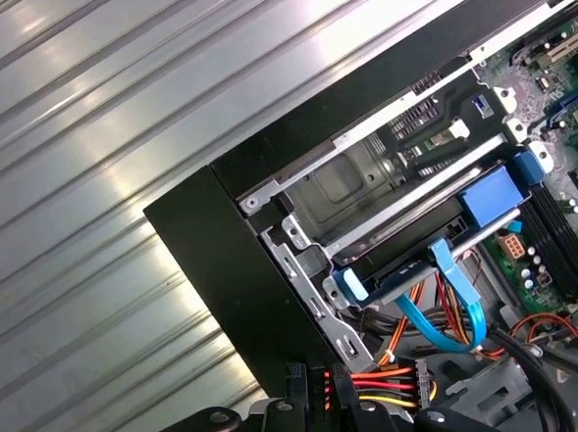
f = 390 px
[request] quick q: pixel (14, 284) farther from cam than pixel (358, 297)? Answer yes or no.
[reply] yes
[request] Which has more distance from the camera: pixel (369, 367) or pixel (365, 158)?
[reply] Pixel (365, 158) is farther.
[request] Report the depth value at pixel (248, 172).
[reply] I'd say 17.1 centimetres.
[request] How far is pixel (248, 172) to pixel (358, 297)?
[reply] Somewhere around 7.7 centimetres.
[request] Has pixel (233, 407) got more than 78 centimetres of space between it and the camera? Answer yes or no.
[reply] no
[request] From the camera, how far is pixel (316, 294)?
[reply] 17.6 centimetres.
